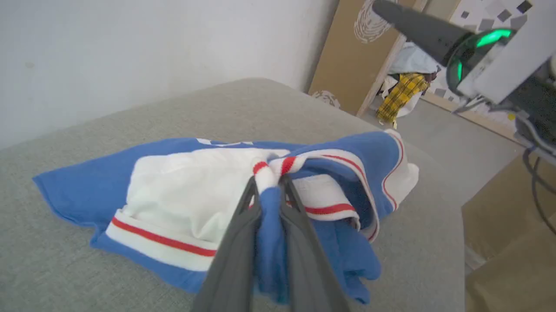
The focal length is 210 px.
If you measured from the camera, how much farther would point (118, 18) be than the crumpled blue garment at (82, 188)?
approx. 18.2 centimetres

If you measured from the camera, how much farther would point (336, 42) be than point (293, 99)?
approx. 35.6 centimetres

If you measured from the camera, how much farther would point (107, 40) be than point (153, 260)?
approx. 19.9 centimetres

If you measured from the camera, how much farther would point (390, 39) be than point (415, 284)?
approx. 51.6 centimetres

what's the real distance point (293, 99) to the crumpled blue garment at (82, 188)
approx. 37.1 centimetres

